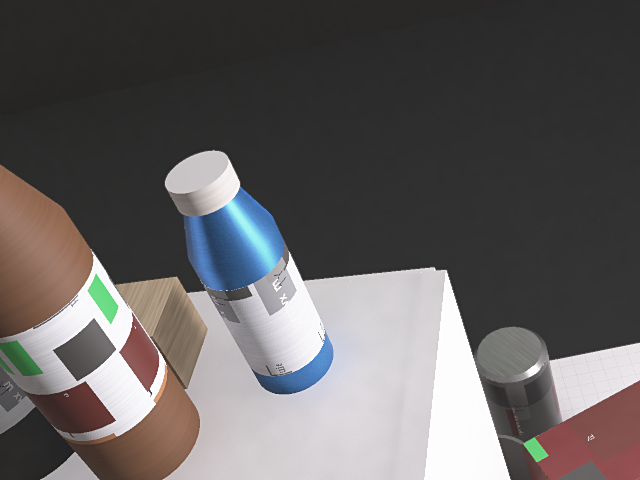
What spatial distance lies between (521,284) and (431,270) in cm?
154.6

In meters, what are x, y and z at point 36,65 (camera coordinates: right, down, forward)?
(-1.259, -0.775, 3.577)

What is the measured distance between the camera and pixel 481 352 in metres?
0.742

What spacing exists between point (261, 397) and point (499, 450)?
0.204m

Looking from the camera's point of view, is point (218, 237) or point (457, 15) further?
point (457, 15)

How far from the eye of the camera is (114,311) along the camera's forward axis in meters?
0.357

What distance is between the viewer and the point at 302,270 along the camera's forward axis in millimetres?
2236

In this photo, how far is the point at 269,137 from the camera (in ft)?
9.338

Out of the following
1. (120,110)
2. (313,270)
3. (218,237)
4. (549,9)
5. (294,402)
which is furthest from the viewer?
(120,110)

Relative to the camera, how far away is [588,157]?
220.7 centimetres

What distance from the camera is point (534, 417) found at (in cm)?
74.3

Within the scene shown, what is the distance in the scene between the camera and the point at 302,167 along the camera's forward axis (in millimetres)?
2631

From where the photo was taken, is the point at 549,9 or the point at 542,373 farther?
the point at 549,9

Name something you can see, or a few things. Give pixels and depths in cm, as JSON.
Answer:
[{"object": "bottle", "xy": [249, 275], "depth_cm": 36.3}]

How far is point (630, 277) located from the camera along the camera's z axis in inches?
72.50

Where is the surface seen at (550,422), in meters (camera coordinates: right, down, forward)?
(0.217, 0.172, 0.758)

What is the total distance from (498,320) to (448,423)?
150.9 centimetres

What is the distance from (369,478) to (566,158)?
2015 millimetres
